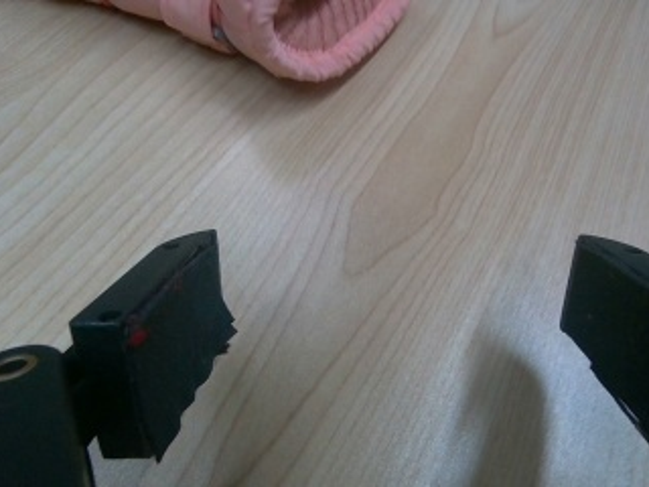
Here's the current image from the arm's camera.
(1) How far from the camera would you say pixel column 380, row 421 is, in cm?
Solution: 9.9
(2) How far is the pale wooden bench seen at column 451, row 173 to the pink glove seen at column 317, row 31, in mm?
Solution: 66
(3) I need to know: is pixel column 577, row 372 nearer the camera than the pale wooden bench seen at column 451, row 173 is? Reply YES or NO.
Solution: YES
